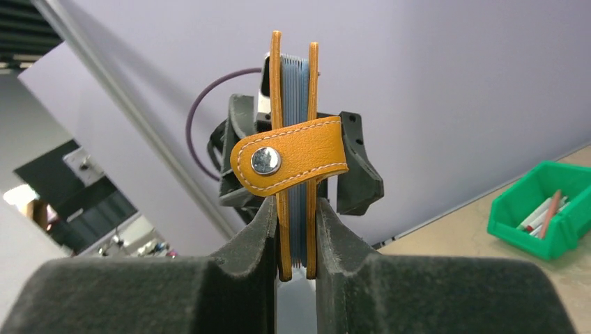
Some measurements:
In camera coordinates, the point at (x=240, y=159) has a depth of 10.0 centimetres.
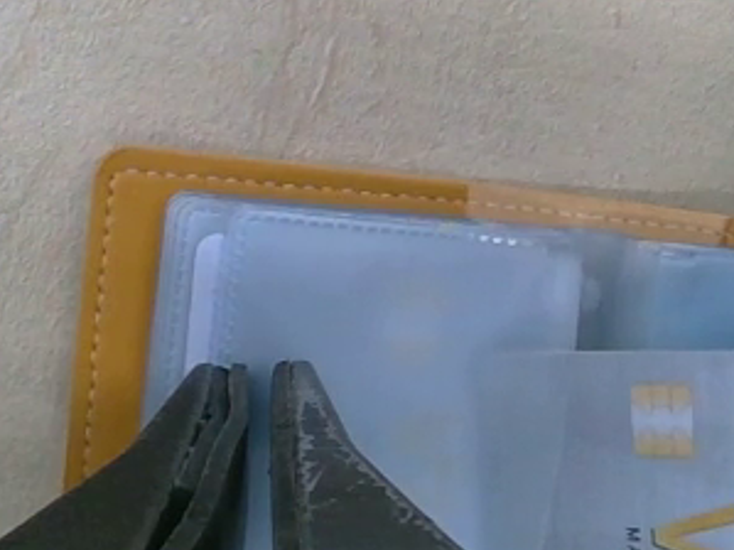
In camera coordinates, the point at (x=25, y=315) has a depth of 15.8 centimetres.
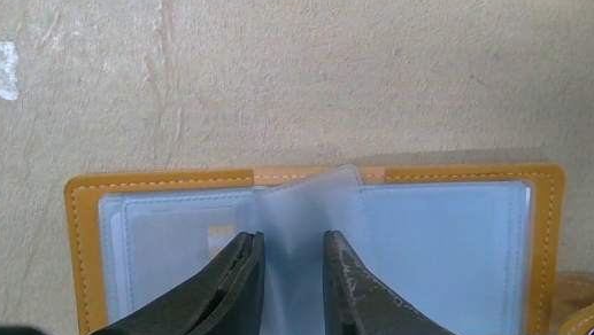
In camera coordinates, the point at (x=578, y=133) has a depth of 16.2 centimetres.
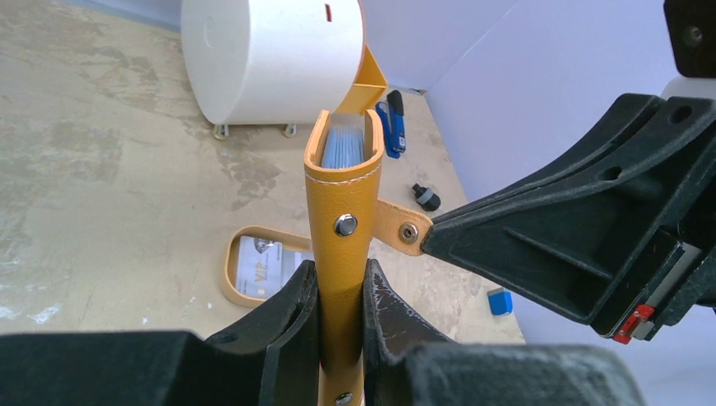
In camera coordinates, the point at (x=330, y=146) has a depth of 10.9 centimetres.
